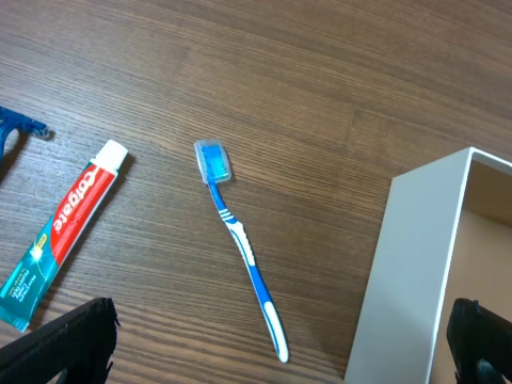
[request] Where would the toothpaste tube land, bottom or top, once the image is given a quarter-turn clockwise?
[reply] top
[request] As the wrist camera sees it, which direction, right or left, brings the gripper toward contact with the toothpaste tube?
[reply] left
